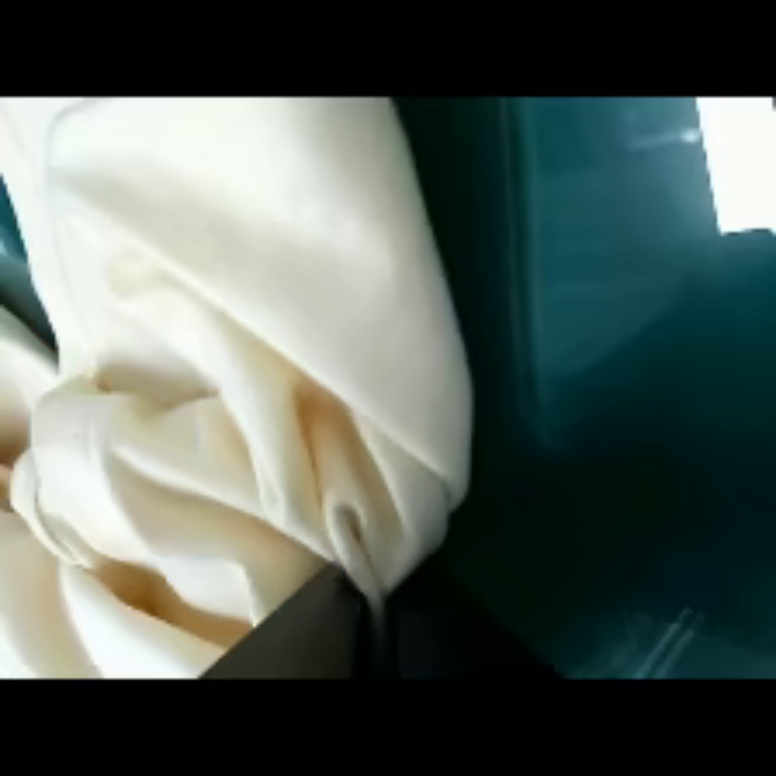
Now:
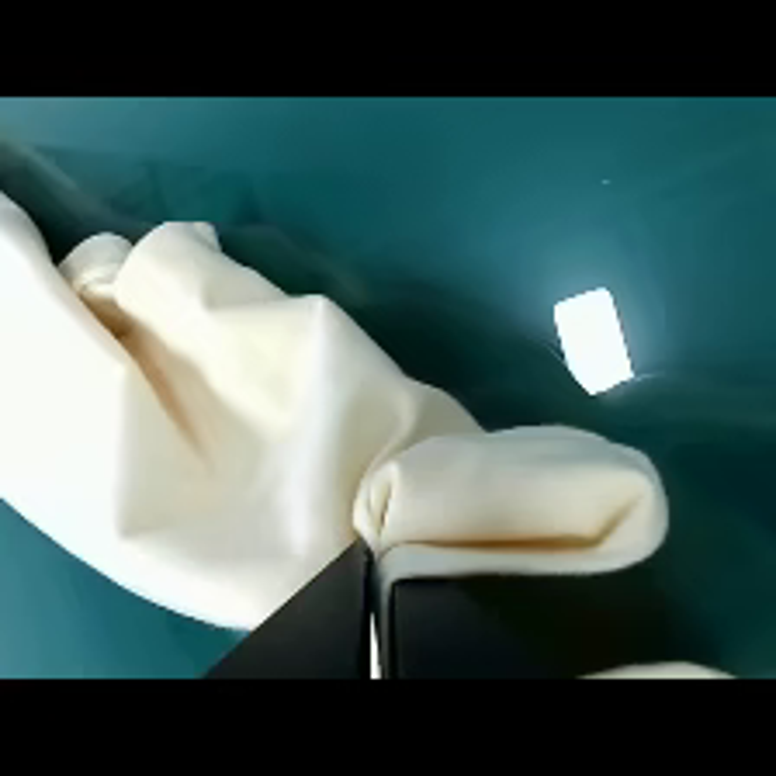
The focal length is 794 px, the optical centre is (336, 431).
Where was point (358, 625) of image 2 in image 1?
on the gripper
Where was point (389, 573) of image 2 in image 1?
moved
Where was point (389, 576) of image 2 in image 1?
moved
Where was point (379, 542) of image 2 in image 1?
moved
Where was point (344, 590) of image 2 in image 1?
on the gripper
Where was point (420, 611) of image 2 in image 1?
on the gripper
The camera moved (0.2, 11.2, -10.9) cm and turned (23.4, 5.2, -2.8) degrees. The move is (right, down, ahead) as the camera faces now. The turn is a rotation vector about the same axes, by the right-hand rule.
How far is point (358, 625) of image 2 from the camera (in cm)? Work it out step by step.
Same point in image 1: it moves with the camera, so can't triangulate
Estimated depth ~ 12.8 cm
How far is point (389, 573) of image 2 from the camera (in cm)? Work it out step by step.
Same point in image 1: it moved, so can't triangulate
Estimated depth ~ 14.5 cm
